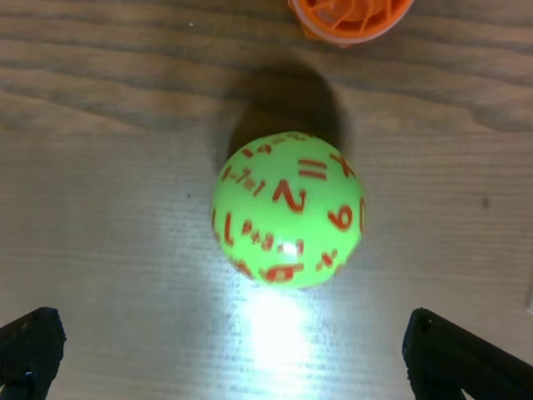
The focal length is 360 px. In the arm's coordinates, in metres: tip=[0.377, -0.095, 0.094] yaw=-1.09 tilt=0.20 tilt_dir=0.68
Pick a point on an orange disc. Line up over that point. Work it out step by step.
Orange disc: at (343, 21)
Where the gripper would land: (229, 257)
Offset right in the image ≈ 0.044 m
Offset up in the image ≈ 0.091 m
Image right, in the arm's axes = (cos(yaw), sin(yaw)) = (cos(-1.09), sin(-1.09)) = (0.462, -0.887)
Image up, in the arm's axes = (-sin(yaw), cos(yaw)) = (0.887, 0.462)
Move = offset right * image right + offset up * image up = 0.044 * (0.462, -0.887) + 0.091 * (0.887, 0.462) = (0.101, 0.003) m
Target = tip + move = (0.377, -0.095) + (0.101, 0.003) = (0.478, -0.092) m
Length of the move = sqrt(0.101^2 + 0.003^2) = 0.101 m
Lined up already (within 0.02 m)? 0.101 >= 0.02, so no
